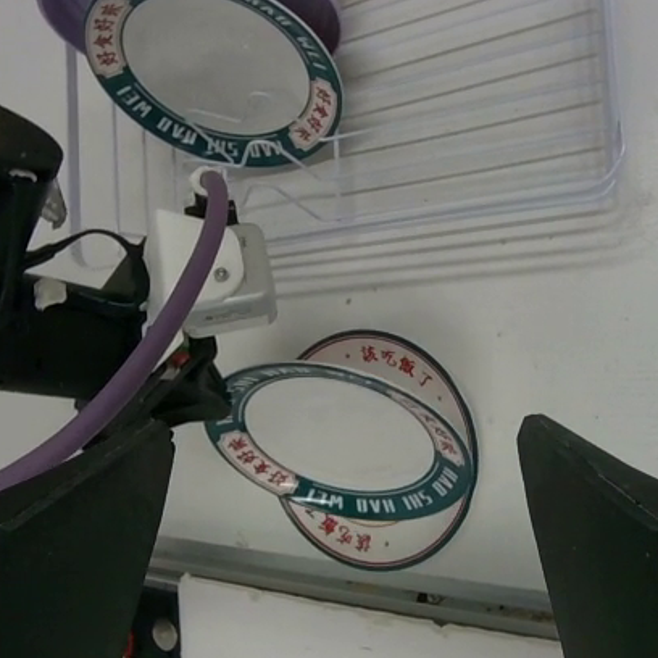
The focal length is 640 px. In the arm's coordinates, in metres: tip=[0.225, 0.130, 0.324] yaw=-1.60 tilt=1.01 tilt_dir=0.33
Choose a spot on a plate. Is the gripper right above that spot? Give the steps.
Plate: pixel (199, 55)
Going straight down, the gripper lands at: (591, 388)
Gap right in the picture: about -0.229 m
Gap up in the picture: about 0.232 m
Picture right, in the arm's axes = (cos(yaw), sin(yaw)) = (cos(-1.60), sin(-1.60)) = (-0.029, -1.000)
Picture up, in the arm's axes = (-sin(yaw), cos(yaw)) = (1.000, -0.029)
Move = gap right * picture right + gap up * picture up = -0.229 * (-0.029, -1.000) + 0.232 * (1.000, -0.029) = (0.239, 0.222) m
Target = tip + move = (0.225, 0.130) + (0.239, 0.222) = (0.464, 0.352) m
Length of the move = sqrt(0.239^2 + 0.222^2) = 0.326 m
Lined up (within 0.02 m)? 0.326 >= 0.02, so no
